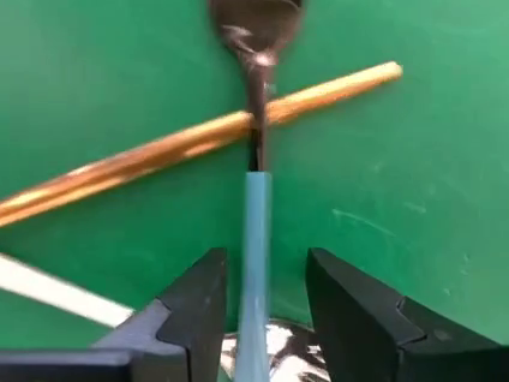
(1) Horizontally speaking, is the thin all-gold fork @ (x=144, y=162) between the slim teal-handled fork @ (x=255, y=216) and the left edge of the image?
Solution: yes
(2) Seen from the camera, is the motion right or left when the hand shifts sideways from where the thin all-gold fork @ (x=144, y=162) is to where the slim teal-handled fork @ (x=255, y=216) is?
Solution: right
